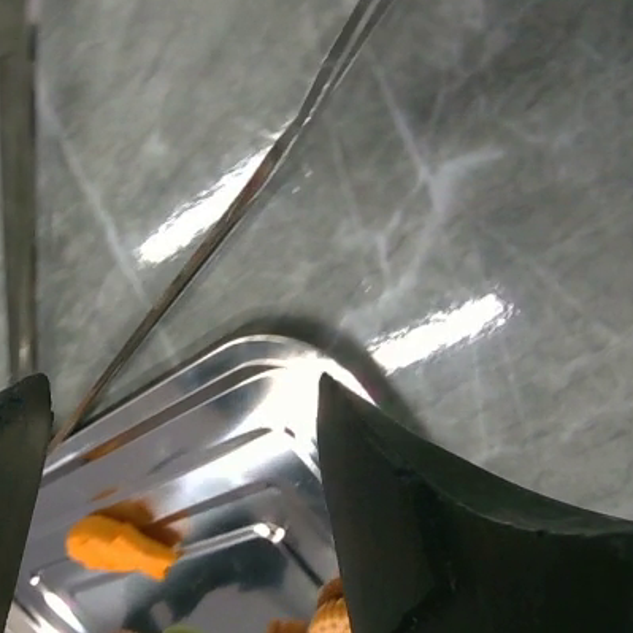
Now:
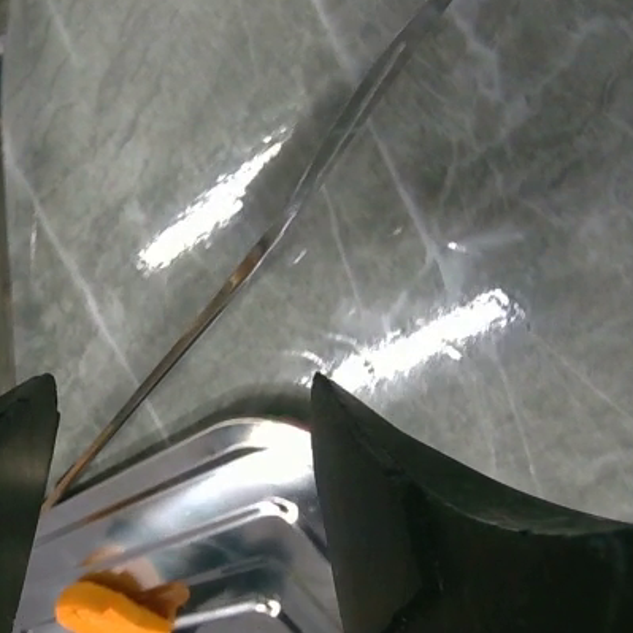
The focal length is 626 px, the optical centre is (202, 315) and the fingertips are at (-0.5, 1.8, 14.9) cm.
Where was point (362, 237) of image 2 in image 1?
[360, 160]
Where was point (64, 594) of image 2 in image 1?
[74, 527]
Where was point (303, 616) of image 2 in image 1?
[304, 542]
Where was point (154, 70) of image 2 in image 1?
[178, 9]
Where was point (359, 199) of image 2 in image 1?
[359, 124]
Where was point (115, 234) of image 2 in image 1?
[136, 166]
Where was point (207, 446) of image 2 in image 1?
[215, 366]
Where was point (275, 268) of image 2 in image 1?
[280, 194]
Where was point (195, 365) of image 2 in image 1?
[206, 291]
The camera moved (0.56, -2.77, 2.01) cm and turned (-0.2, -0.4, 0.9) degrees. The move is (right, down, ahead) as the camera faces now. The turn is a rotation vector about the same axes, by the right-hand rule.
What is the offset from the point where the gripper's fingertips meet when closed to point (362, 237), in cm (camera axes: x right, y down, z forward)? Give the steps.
Match in image 1: (360, 160)
Lens distortion: small
Corrected for the turn = (360, 160) rotated by (0.2, 0.4, -0.9) degrees = (362, 155)
Disparity in y = 155 - 237 = -82 px
Pixels from centre = 155 - 315 = -160 px
Depth = (focal length · move down - pixels from centre · move ahead) / disparity = (626 · (-2.77) - (-160) · 2.01) / (-82) = (-1734.02 - (-321.6)) / (-82) = -1412.42 / (-82) = 17.2 cm
Right of the camera = (x - centre x) · depth / focal length = (362 - 202) · 17.2 / 626 = 4.4 cm
Down from the camera = (y - centre y) · depth / focal length = (237 - 315) · 17.2 / 626 = -2.1 cm
From the fingertips = (right, down, depth) - fingertips = (4.4, -2.1, 17.2) - (-0.5, 1.8, 14.9) = (4.9, -3.9, 2.3) cm
Between the fingers? no
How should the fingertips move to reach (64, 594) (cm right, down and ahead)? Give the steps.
Match in image 1: (74, 527)
Lens distortion: small
Corrected for the turn = (74, 527) rotated by (0.2, 0.4, -0.9) degrees = (82, 526)
Disparity in y = 526 - 594 = -68 px
Pixels from centre = 526 - 315 = 211 px
Depth = (focal length · move down - pixels from centre · move ahead) / disparity = (626 · (-2.77) - 211 · 2.01) / (-68) = (-1734.02 - 424.11) / (-68) = -2158.13 / (-68) = 31.7 cm
Right of the camera ≈ -7.1 cm
Down from the camera ≈ 14.2 cm
From the fingertips = (right, down, depth) - fingertips = (-7.1, 14.2, 31.7) - (-0.5, 1.8, 14.9) = (-6.6, 12.4, 16.8) cm
Between the fingers? no
